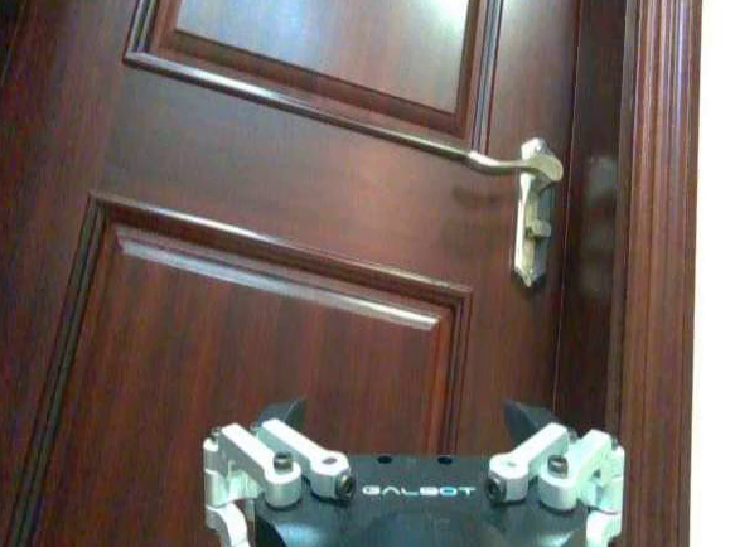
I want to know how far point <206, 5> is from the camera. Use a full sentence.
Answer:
In this image, the depth of point <206, 5> is roughly 50.9 centimetres.
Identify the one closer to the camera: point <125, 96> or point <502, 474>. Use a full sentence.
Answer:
Between point <125, 96> and point <502, 474>, the lens is nearest to point <502, 474>.
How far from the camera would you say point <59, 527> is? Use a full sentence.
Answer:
The camera sees point <59, 527> at a depth of 42.7 centimetres.
